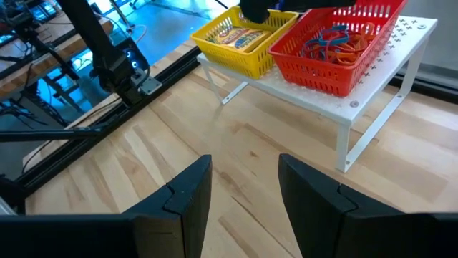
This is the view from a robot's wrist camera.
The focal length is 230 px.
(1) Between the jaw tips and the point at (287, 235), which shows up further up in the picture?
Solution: In the picture, the jaw tips appear further up.
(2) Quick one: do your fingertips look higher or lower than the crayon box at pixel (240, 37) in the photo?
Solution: In the photo, the fingertips appear lower than the crayon box at pixel (240, 37).
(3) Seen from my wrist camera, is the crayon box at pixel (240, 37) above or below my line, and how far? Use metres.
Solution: Looking through the wrist camera, the vertical separation between the gripper's forward line and the crayon box at pixel (240, 37) is 0.060 m up.
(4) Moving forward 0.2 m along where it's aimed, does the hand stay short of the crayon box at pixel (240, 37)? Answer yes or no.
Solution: Yes
